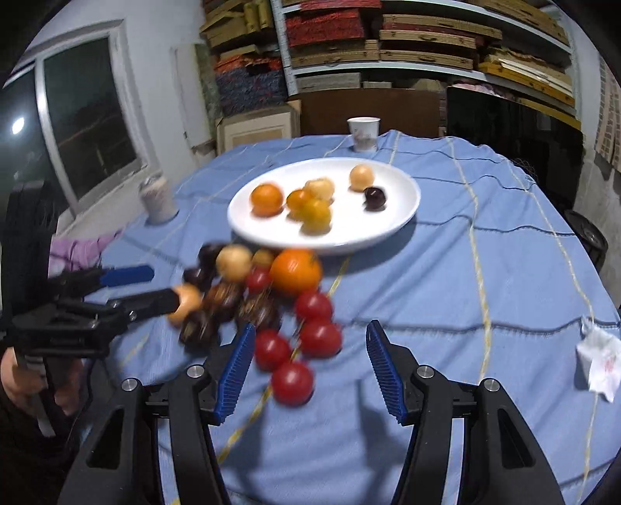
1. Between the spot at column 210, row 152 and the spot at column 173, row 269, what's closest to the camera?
The spot at column 173, row 269.
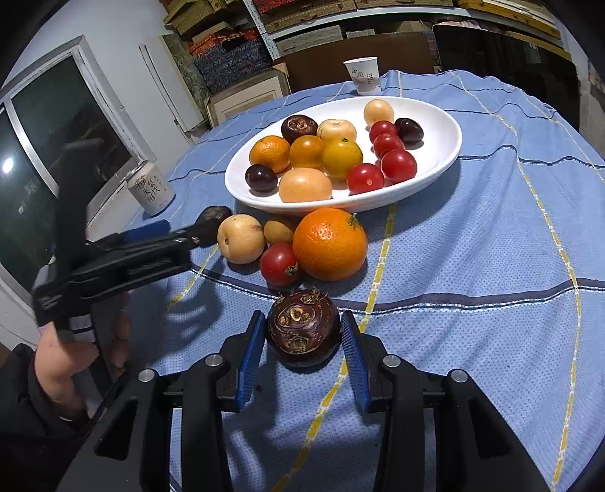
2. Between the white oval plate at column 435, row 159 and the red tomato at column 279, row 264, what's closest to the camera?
The red tomato.
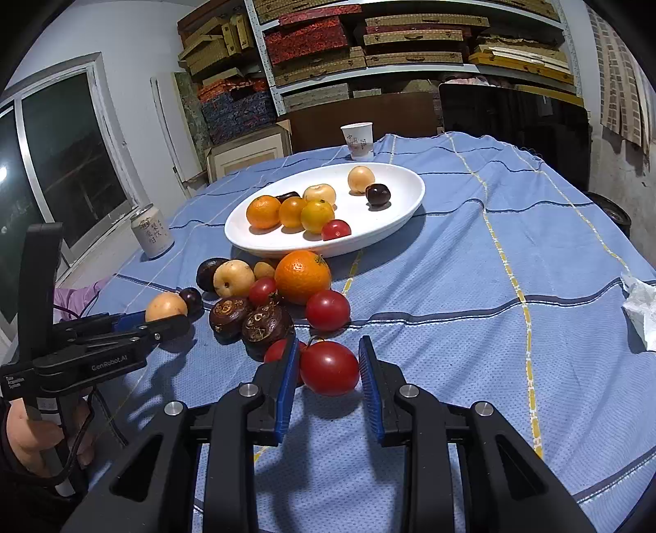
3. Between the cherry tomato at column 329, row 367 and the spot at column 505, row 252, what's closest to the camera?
The cherry tomato at column 329, row 367.
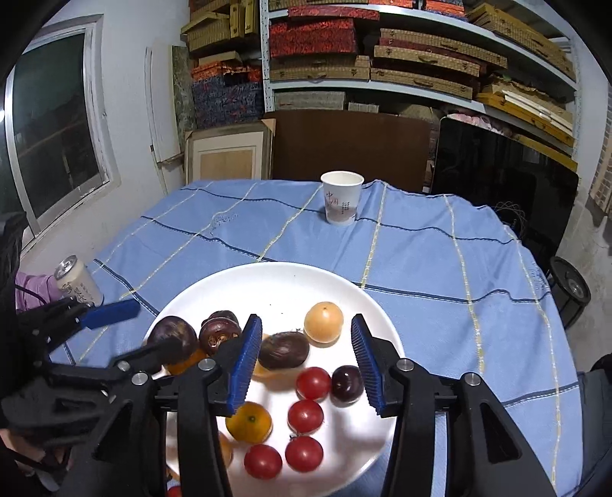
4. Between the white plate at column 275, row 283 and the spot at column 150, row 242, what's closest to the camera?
The white plate at column 275, row 283.
